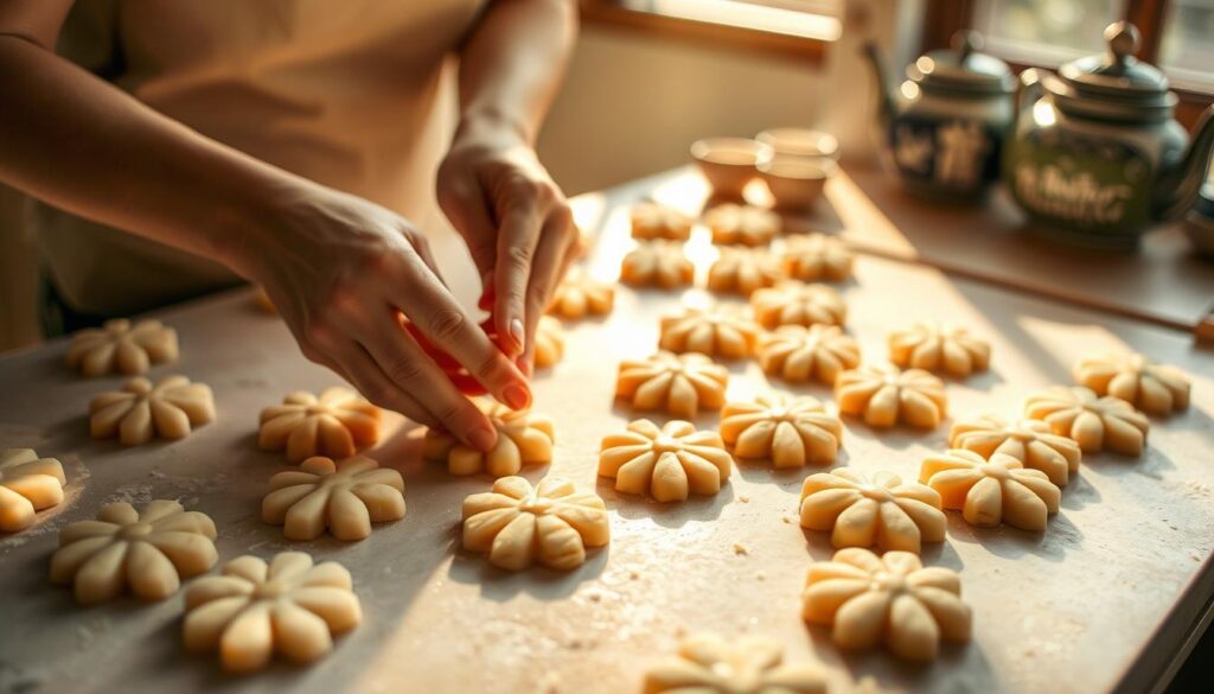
Compute the real length of the flower-shaped cookie dough located at x=269, y=610.
=> I'd put the flower-shaped cookie dough located at x=269, y=610 at 5.8 cm.
What is the depth value of the flower-shaped cookie dough located at x=269, y=610?
=> That's 54.5 cm.
